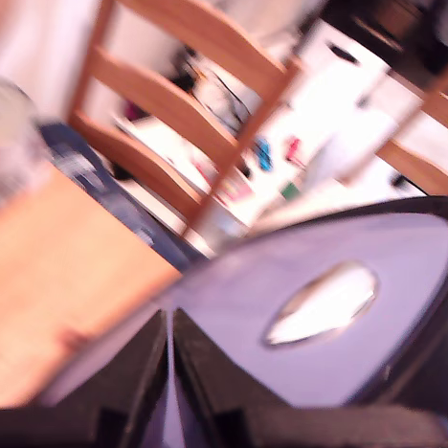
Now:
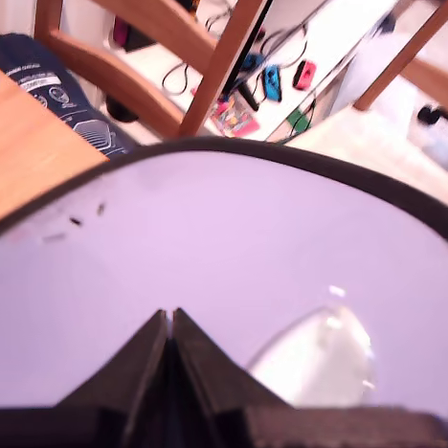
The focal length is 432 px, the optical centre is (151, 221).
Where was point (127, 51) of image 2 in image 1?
[134, 123]
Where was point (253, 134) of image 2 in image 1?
[249, 201]
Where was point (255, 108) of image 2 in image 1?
[250, 179]
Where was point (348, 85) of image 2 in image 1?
[330, 156]
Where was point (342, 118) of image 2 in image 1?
[329, 192]
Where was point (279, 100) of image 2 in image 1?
[270, 170]
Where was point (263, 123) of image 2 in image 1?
[257, 191]
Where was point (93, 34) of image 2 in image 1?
[106, 110]
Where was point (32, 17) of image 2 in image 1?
[59, 100]
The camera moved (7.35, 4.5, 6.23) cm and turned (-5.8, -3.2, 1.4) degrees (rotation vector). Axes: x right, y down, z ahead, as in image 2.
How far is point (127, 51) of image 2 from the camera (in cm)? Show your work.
Same point in image 1: (134, 123)
Lens distortion: small
Corrected for the turn = (134, 123) rotated by (5.8, 3.2, -1.4) degrees = (155, 76)
Shift in x = 155 - 127 = 28 px
Pixels from centre = 155 - 151 = 4 px
Depth = (focal length * move right - pixels from centre * move ahead) / shift = (432 * 7.35 - 4 * 6.23) / 28 = (3175.2 - 24.92) / 28 = 3150.28 / 28 = 112.5 cm
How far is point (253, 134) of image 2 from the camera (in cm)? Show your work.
Same point in image 1: (249, 201)
Lens distortion: small
Corrected for the turn = (249, 201) rotated by (5.8, 3.2, -1.4) degrees = (275, 153)
Shift in x = 275 - 253 = 22 px
Pixels from centre = 275 - 151 = 124 px
Depth = (focal length * move right - pixels from centre * move ahead) / shift = (432 * 7.35 - 124 * 6.23) / 22 = (3175.2 - 772.52) / 22 = 2402.68 / 22 = 109.2 cm
